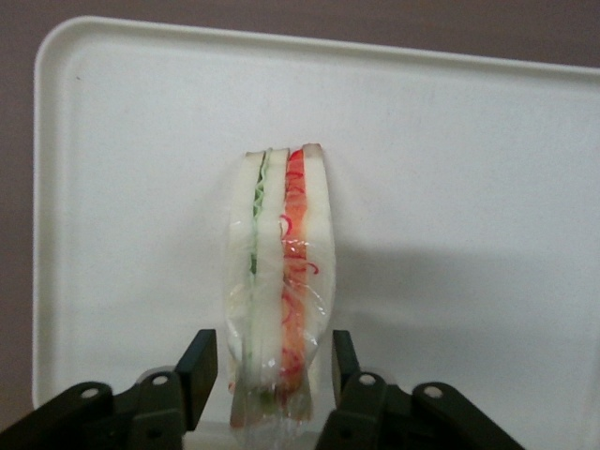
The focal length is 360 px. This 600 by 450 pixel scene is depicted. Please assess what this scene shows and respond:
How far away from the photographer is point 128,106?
0.22 meters

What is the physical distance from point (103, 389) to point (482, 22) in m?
0.26

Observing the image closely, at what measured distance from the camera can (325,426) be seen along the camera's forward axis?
0.286ft

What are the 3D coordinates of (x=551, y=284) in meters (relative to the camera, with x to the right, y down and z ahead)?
(0.160, 0.035, 0.232)

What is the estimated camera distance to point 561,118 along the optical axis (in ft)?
0.72

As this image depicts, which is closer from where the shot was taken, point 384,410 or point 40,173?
point 384,410

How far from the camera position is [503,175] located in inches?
8.82

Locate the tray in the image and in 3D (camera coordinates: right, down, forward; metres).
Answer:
(470,187), at (0.104, -0.026, 0.225)

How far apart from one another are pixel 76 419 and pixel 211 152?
0.16m

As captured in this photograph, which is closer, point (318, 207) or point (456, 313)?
point (318, 207)

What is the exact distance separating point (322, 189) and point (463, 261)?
115 mm

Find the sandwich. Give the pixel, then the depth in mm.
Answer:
[282, 273], 152 mm

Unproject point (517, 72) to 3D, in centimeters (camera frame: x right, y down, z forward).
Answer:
(12.8, -9.4, 21.6)

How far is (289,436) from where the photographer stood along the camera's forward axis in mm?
139

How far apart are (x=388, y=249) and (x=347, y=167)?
5.8 cm

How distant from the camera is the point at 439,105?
219 mm

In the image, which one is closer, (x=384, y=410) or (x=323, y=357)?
(x=384, y=410)

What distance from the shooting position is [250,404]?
137mm

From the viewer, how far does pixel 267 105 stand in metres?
0.22
